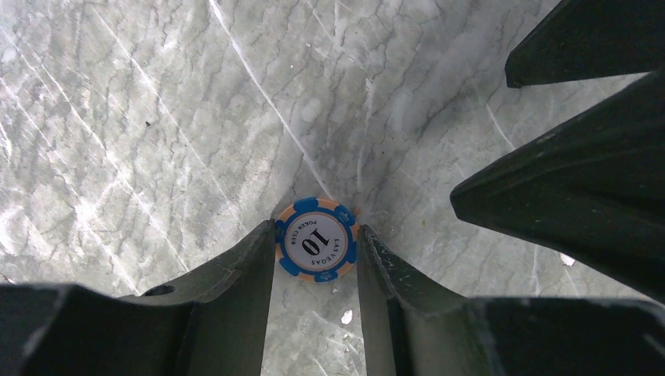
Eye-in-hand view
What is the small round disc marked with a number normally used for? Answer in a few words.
Betting in games like poker.
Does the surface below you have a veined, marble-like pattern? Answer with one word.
Yes
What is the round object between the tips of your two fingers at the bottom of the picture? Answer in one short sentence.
It is a poker chip.
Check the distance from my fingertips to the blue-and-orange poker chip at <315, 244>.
7 mm
